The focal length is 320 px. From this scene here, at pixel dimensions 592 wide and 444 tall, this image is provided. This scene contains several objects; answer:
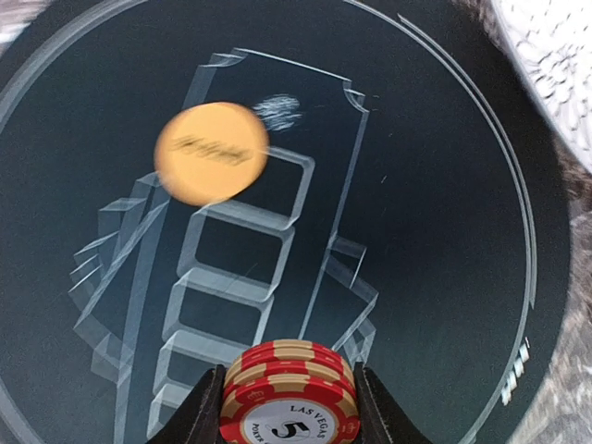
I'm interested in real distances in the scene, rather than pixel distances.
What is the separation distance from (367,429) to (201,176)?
125 millimetres

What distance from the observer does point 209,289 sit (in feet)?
0.482

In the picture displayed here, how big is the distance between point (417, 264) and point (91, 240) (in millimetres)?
170

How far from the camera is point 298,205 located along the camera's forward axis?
0.490 feet

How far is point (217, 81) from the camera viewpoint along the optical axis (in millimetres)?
145

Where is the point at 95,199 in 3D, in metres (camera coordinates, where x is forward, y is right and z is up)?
(0.142, -0.098, 0.012)

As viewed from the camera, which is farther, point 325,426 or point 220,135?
point 220,135

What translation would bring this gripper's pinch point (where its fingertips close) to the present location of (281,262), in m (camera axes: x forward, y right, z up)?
(0.056, -0.003, 0.033)

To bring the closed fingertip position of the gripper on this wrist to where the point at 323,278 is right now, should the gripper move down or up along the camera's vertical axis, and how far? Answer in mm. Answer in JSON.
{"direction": "up", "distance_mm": 25}

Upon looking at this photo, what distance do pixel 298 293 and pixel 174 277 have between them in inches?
2.39

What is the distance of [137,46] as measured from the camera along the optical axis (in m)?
0.142

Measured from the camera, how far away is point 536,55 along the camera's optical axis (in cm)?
15.2

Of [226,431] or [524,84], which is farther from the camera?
[524,84]

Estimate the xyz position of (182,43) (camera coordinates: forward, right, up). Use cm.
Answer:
(14.4, -5.6, 9.5)

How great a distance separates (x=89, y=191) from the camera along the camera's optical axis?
142 mm

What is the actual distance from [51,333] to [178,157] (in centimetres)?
12.8

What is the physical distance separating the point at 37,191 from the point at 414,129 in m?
0.210

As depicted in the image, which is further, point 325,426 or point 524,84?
point 524,84

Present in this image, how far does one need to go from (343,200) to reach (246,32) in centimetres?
10.2

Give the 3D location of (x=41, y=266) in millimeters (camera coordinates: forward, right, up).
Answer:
(140, -139, -25)

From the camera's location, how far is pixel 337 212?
151 mm

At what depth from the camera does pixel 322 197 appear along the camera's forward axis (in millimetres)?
150

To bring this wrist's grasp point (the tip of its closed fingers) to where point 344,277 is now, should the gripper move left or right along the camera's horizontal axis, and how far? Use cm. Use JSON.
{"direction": "right", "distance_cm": 2.7}

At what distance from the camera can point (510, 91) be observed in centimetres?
15.8

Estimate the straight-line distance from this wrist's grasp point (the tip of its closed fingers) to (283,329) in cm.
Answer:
5.6
